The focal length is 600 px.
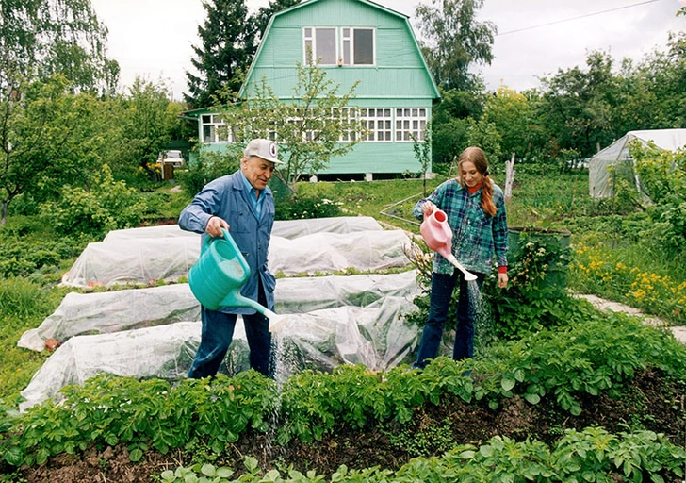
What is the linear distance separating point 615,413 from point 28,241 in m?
8.66

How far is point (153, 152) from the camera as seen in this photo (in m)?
18.5

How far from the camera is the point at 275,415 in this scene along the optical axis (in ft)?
9.25

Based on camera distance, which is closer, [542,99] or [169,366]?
[169,366]

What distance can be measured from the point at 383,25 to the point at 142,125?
7732mm

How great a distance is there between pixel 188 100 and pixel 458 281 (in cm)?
2479

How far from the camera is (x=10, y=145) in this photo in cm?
1027

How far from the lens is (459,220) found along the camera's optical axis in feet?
11.7

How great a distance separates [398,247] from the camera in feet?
24.9

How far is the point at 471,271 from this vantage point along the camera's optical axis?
3.56 metres

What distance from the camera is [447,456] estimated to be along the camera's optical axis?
233 cm

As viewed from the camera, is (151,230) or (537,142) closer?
(151,230)

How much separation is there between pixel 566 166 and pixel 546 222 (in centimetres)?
1765

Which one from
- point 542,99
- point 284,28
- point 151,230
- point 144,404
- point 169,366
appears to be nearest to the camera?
point 144,404

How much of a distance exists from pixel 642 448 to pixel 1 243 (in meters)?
8.70

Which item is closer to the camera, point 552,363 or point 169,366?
point 552,363

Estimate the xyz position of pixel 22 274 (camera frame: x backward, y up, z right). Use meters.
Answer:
(-7.25, -0.41, -3.91)

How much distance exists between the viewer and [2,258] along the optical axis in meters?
7.55

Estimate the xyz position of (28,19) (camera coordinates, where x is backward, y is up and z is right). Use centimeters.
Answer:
(-2208, 823, -1165)

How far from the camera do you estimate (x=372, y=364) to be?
13.7 ft

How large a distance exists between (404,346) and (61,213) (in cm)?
694

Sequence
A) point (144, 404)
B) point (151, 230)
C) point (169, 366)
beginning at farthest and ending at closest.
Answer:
point (151, 230) > point (169, 366) > point (144, 404)

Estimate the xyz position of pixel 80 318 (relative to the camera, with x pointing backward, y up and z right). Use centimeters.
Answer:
(-489, -63, -216)
